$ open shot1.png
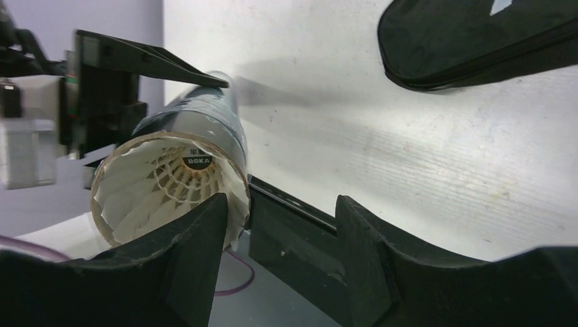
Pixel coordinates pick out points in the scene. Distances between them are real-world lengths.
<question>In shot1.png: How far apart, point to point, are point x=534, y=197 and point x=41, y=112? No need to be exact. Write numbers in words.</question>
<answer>Thirty-eight centimetres</answer>
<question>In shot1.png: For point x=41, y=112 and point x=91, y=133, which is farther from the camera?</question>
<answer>Point x=91, y=133</answer>
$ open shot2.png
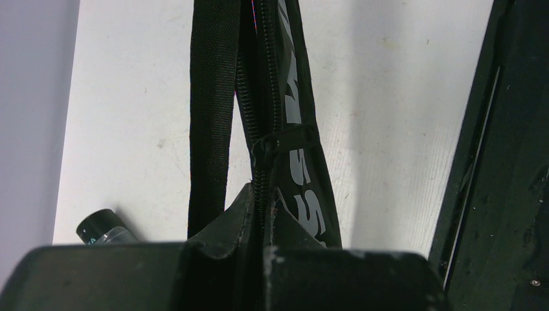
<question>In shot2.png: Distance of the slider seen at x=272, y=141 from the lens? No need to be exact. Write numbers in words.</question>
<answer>Thirteen centimetres</answer>
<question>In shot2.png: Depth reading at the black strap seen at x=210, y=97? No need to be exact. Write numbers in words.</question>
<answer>Eleven centimetres</answer>
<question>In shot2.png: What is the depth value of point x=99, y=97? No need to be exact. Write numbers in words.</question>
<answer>Fifty-four centimetres</answer>
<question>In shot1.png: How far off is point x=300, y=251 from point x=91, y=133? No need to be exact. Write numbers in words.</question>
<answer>Thirty-three centimetres</answer>
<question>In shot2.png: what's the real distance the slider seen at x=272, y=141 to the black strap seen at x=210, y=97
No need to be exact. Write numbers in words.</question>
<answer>Three centimetres</answer>
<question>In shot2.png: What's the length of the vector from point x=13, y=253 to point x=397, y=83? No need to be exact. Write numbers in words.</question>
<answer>Seventy-six centimetres</answer>
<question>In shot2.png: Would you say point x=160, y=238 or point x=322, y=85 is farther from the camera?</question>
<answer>Point x=160, y=238</answer>
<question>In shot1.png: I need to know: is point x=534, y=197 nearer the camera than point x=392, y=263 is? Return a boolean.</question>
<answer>False</answer>
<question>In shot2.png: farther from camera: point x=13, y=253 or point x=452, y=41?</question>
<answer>Point x=13, y=253</answer>
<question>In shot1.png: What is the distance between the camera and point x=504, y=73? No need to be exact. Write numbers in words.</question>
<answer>Twenty-five centimetres</answer>
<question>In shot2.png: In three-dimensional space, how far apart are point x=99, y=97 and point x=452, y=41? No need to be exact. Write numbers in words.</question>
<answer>Sixty centimetres</answer>
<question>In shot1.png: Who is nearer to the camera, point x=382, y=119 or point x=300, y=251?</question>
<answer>Point x=382, y=119</answer>
